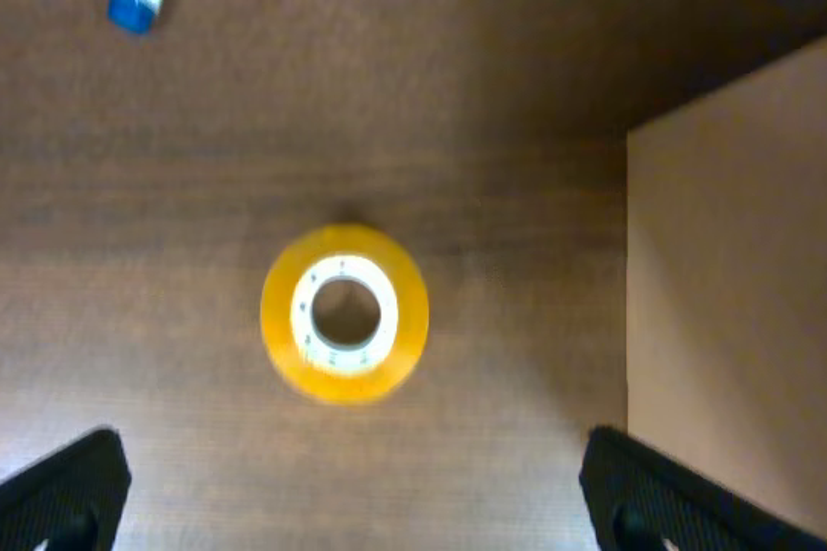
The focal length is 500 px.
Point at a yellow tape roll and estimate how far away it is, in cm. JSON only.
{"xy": [340, 374], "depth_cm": 15.9}
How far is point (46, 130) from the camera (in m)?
0.178
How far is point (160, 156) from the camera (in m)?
0.177
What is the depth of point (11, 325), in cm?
18.1
